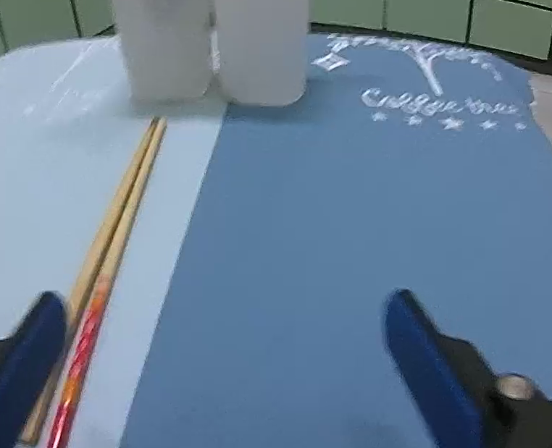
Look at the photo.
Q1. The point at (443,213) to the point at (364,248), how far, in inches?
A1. Approx. 2.1 inches.

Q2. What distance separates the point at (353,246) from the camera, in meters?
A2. Approx. 0.219 meters.

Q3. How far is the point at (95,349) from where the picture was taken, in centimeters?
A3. Approx. 17.3 centimeters.

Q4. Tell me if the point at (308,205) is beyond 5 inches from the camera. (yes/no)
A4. Yes.

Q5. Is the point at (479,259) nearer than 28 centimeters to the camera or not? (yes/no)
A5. Yes.

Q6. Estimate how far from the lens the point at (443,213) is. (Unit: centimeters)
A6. Approx. 23.4 centimeters.

